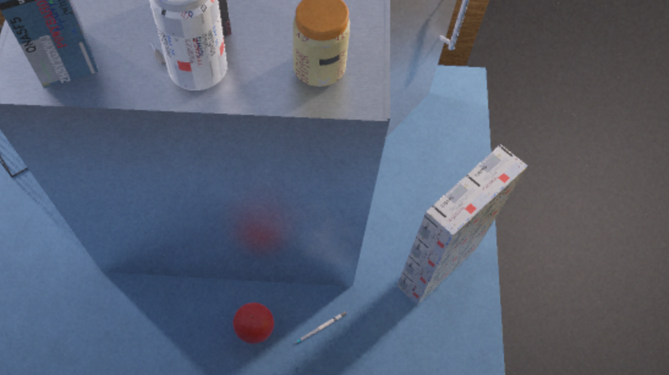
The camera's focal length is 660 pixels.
As far as I can tell, the surface at <312, 269> is 1259 millimetres from the camera.
In this image, the depth of the box located at <459, 222> is roughly 1043 millimetres.
The surface at <174, 34> and the jar located at <321, 39> are 165 millimetres apart.
The picture puts the jar located at <321, 39> at a depth of 769 millimetres.
